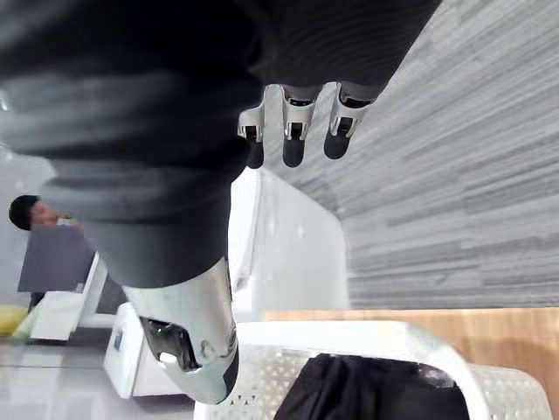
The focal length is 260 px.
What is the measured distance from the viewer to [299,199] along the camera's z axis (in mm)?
828

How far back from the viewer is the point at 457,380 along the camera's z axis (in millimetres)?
137

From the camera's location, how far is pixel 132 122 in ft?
0.134

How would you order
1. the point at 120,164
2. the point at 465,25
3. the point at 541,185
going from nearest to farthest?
the point at 120,164 → the point at 541,185 → the point at 465,25

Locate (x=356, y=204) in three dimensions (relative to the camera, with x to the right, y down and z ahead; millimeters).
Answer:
(287, -53, 896)

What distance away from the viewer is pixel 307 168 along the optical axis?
1221 millimetres

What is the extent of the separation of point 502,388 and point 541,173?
23.30 inches

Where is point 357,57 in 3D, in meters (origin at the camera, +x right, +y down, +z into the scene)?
(0.020, -0.038, 0.061)

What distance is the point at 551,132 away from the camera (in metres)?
0.518

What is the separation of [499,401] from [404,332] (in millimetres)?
53

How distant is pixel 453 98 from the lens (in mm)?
708

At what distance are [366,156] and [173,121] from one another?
96.8 cm

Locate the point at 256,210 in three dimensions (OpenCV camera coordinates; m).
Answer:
(-0.043, -0.025, 0.685)

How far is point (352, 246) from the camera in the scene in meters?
0.861

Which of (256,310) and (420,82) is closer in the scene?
(256,310)

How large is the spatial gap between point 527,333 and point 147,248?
27.0cm

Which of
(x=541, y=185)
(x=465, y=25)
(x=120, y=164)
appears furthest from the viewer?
(x=465, y=25)

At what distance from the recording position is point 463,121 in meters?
0.674

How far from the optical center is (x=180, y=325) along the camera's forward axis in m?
0.067

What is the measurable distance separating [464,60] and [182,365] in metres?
0.963

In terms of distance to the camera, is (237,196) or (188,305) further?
(237,196)

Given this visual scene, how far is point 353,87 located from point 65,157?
86 millimetres

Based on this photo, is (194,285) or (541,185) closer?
(194,285)
